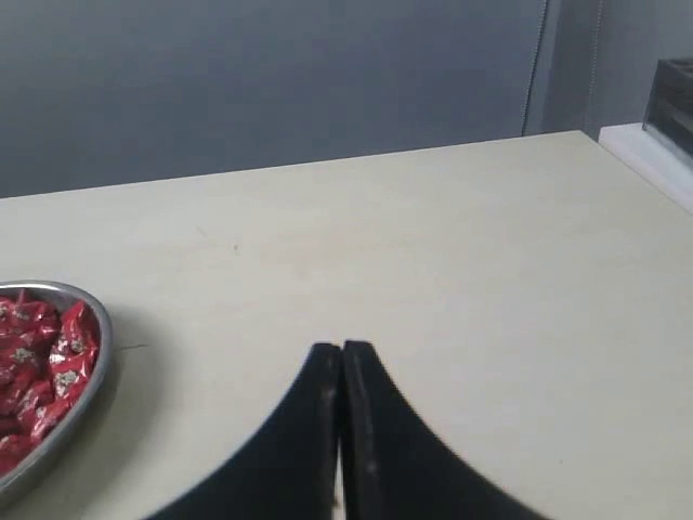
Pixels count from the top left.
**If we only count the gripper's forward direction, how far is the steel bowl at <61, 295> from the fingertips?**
11.7 in

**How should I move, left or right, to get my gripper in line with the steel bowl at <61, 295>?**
left

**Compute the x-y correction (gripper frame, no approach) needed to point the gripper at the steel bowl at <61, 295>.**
left: 8.9 in / down: 4.9 in

